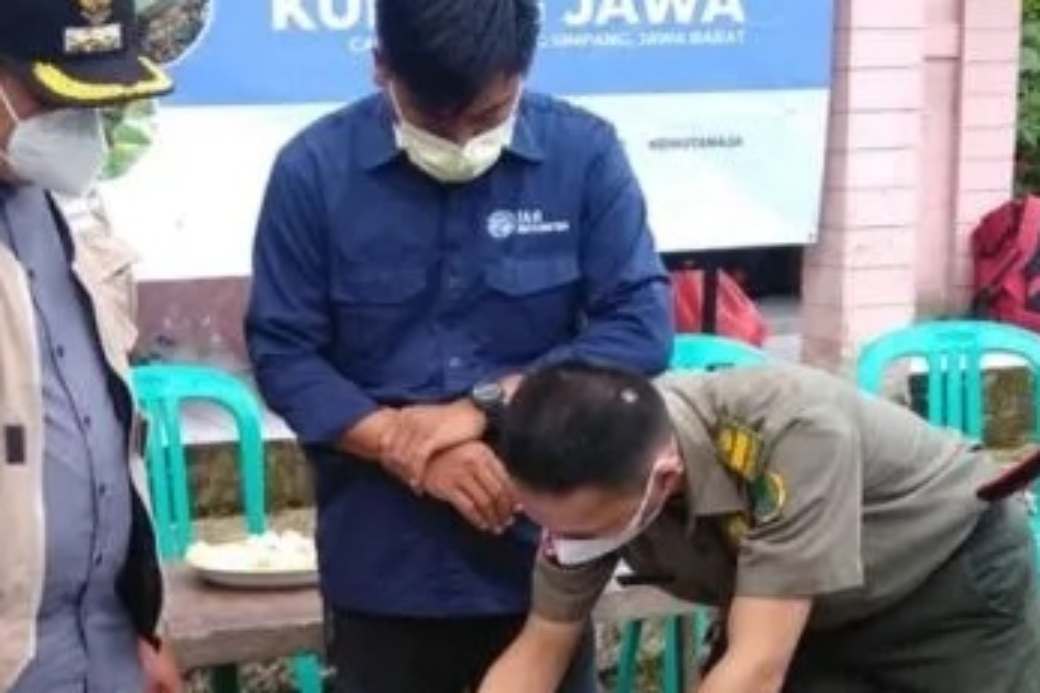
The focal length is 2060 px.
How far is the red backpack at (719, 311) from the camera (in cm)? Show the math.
Opposite edges: (674, 322), (765, 322)
Physical size ≈ 24.6 cm
Size in pixels = 765 - 674 = 91 px
Distance = focal length × physical size / size in pixels = 2060 × 24.6 / 91 = 556.9 cm
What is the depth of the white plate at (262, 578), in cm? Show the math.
Opposite edges: (196, 580), (318, 580)
Physical size ≈ 21.8 cm
Size in pixels = 318 - 196 = 122 px
Distance = focal length × physical size / size in pixels = 2060 × 21.8 / 122 = 368.1 cm
